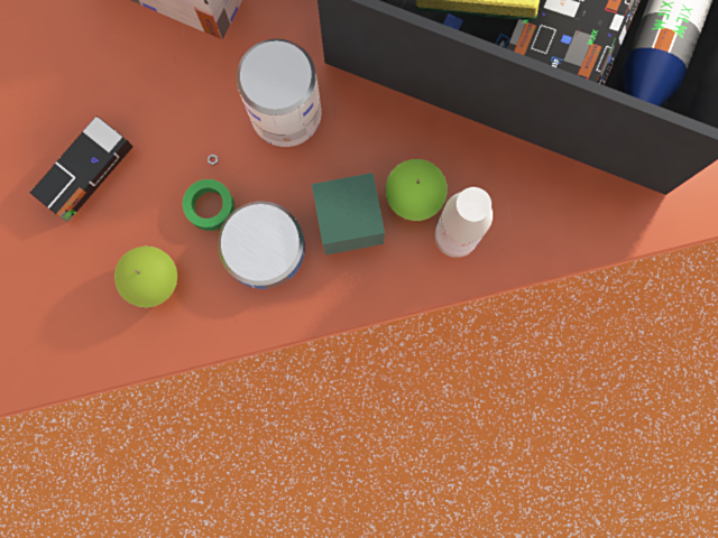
In terms of distance to the camera, which is greater: the bottle at (463, 222) or the spot at (114, 211)? -> the spot at (114, 211)
Say the depth of the can at (261, 244). Roughly is fine. -> 85 centimeters
Is the block at (348, 213) or the spot at (511, 378) the nearer one? -> the block at (348, 213)
Please tell me the depth of the spot at (710, 72) as seen from the camera. Roughly is fine. -> 87 centimeters
